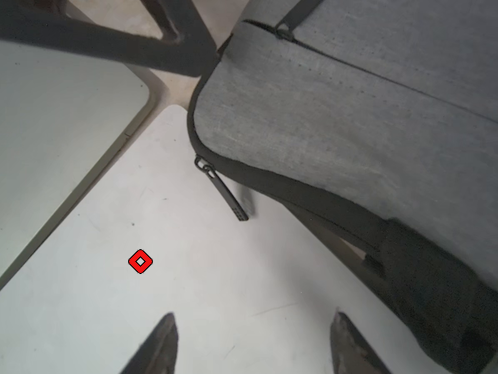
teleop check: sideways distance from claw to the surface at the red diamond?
6.8 cm left or so.

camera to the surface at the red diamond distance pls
About 16.4 cm from the camera.

